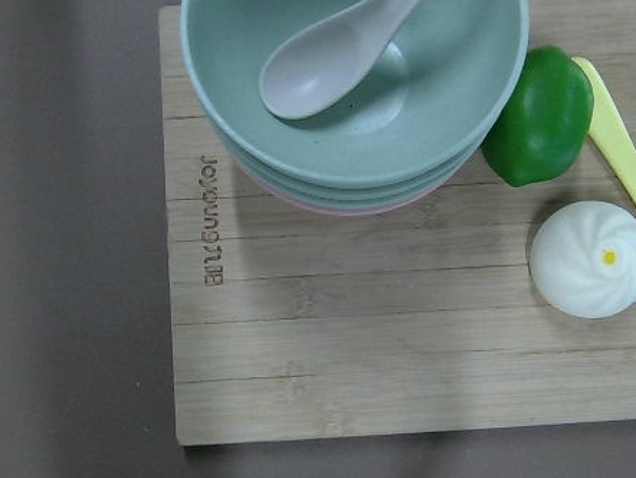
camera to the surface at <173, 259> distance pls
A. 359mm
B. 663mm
A
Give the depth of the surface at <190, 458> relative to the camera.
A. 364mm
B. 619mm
A
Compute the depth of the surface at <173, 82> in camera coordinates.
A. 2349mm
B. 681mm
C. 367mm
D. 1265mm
C
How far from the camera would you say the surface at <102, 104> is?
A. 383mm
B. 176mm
A
